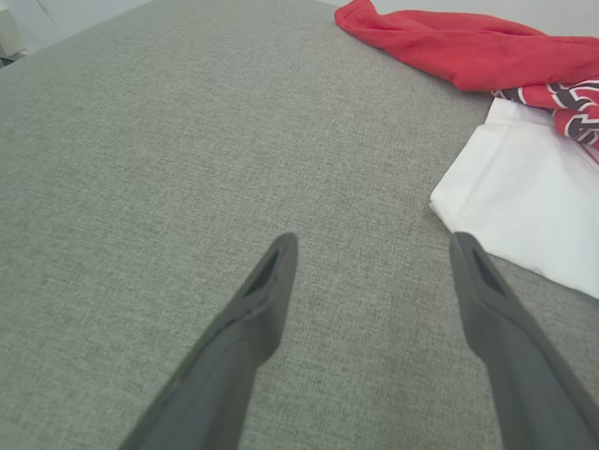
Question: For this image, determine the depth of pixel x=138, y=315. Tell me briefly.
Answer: Estimated at 16.6 centimetres.

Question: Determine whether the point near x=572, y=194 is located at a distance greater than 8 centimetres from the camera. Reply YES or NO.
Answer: YES

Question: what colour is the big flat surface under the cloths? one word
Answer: grey

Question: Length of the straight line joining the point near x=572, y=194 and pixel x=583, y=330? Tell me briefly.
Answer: Roughly 7.9 centimetres.

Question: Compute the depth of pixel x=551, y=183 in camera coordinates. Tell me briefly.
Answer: Roughly 18.9 centimetres.

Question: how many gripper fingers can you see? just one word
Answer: two

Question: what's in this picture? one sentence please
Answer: a gripper's two dark fingers reach over a grey surface, with a red cloth, a white cloth and some red, black and white patterned fabric towards the upper right.

